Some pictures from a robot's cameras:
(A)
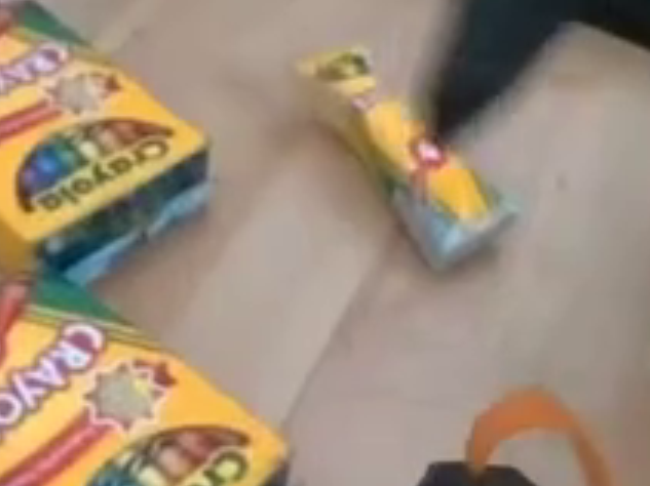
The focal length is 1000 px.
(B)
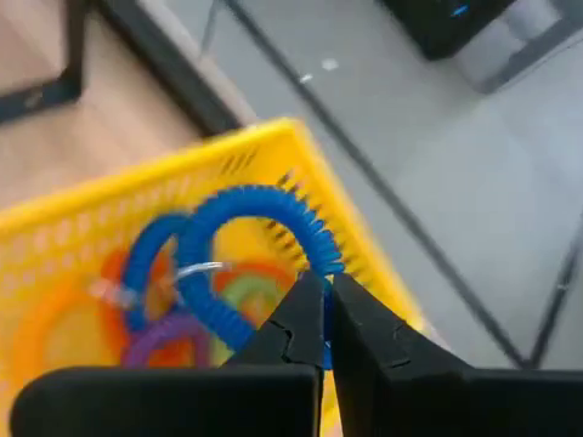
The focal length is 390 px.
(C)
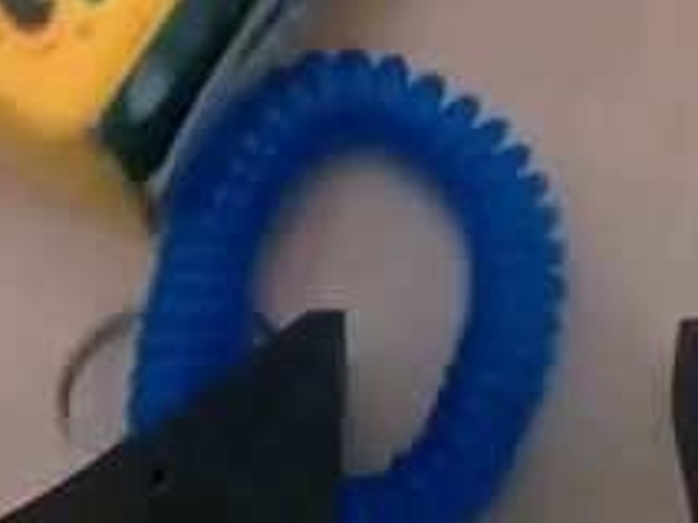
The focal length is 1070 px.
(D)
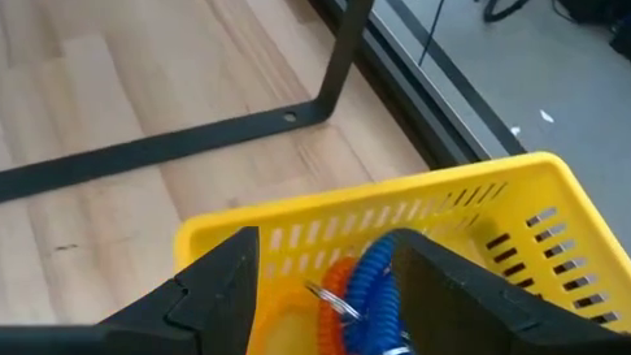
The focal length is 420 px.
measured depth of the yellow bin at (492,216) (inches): 7.6
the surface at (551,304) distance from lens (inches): 2.7
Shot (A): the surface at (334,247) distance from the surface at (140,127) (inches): 3.0
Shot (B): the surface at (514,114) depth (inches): 85.3
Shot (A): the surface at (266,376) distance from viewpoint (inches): 12.3
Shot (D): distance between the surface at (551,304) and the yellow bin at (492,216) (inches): 5.2
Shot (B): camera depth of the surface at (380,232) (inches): 54.8
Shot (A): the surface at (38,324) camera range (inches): 11.0
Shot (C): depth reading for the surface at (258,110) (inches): 4.6
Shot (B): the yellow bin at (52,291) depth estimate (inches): 6.1
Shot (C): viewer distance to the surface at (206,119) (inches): 4.5
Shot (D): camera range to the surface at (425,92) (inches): 9.1
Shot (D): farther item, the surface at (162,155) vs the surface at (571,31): surface at (571,31)
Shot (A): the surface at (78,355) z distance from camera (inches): 10.9
